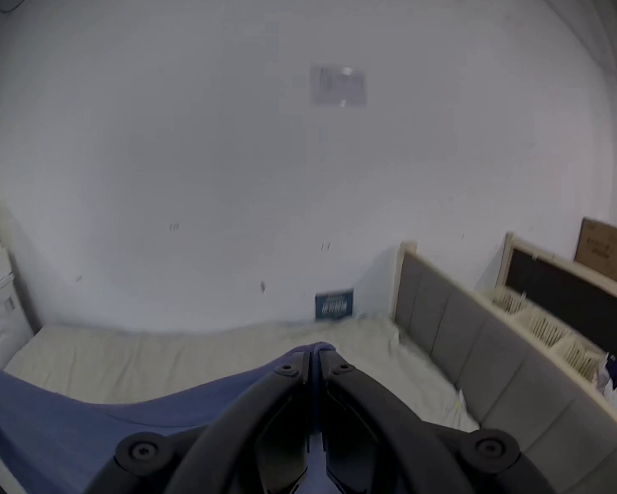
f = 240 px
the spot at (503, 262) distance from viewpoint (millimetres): 1191
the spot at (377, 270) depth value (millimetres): 1047
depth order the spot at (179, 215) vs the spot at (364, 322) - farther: spot at (364, 322)
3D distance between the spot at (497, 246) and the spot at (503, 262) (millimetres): 151
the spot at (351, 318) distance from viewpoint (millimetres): 1024
